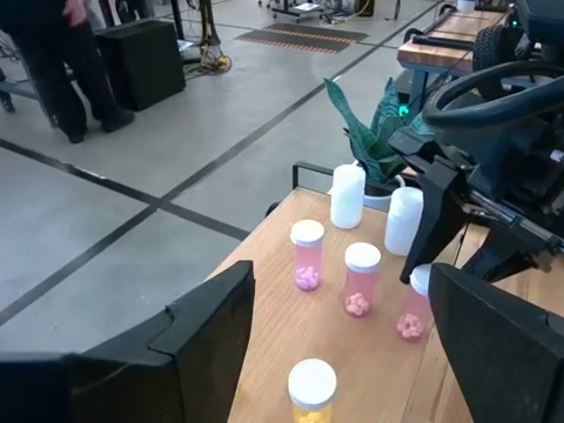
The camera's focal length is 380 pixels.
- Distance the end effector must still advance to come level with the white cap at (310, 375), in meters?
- 0.070 meters
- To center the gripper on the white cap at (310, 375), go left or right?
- left
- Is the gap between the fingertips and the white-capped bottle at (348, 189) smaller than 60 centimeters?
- yes
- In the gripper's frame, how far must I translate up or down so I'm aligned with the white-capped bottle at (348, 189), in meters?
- down: 0.049 meters
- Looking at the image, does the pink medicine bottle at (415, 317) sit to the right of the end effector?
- yes
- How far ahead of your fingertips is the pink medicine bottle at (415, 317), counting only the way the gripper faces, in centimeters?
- 15.9 centimeters
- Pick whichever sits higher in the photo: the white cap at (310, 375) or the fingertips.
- the fingertips
